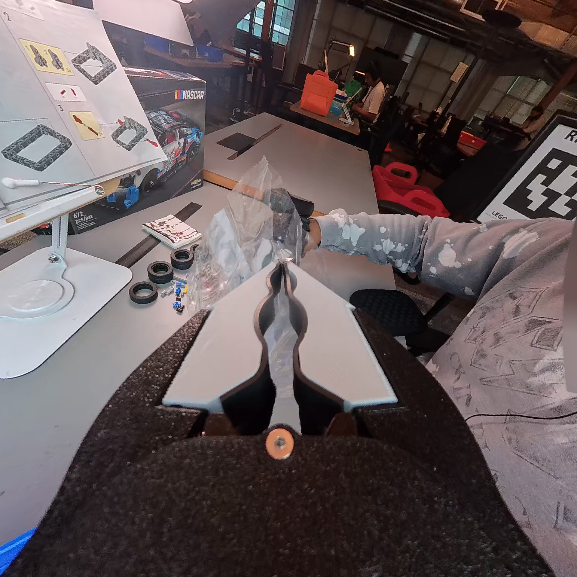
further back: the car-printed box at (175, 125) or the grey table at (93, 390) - the car-printed box
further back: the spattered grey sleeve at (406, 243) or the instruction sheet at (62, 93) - the spattered grey sleeve
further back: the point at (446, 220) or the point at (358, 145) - the point at (358, 145)
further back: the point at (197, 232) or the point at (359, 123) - the point at (359, 123)
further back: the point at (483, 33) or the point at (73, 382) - the point at (483, 33)
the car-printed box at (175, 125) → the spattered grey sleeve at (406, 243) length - 58.5 cm
